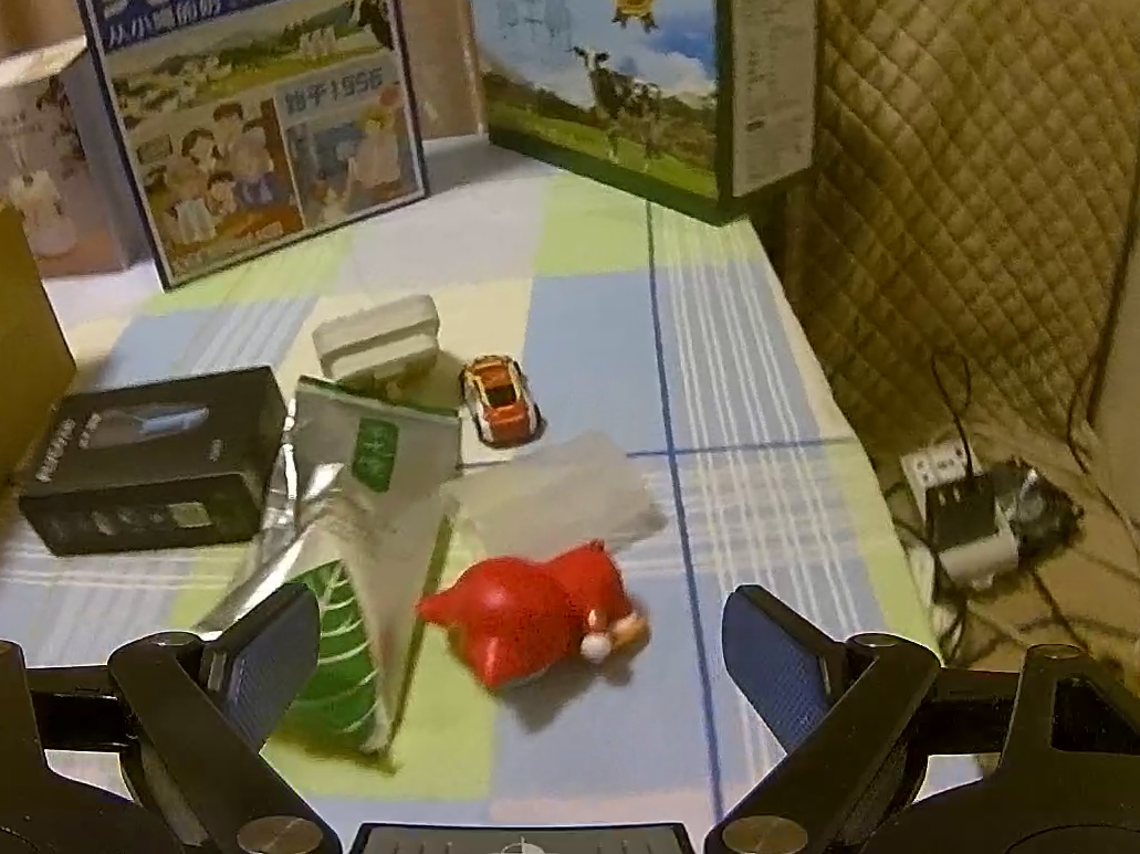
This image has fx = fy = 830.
Two boxes are each made to snugly fit one item, the red figurine or the black product box located at column 145, row 466. Which box is made for the black product box located at column 145, row 466, the smaller box or the bigger box? -> The bigger box.
If you rescaled a life-size picture of the red figurine to the real size of the black product box located at column 145, row 466, would it get smaller? -> No.
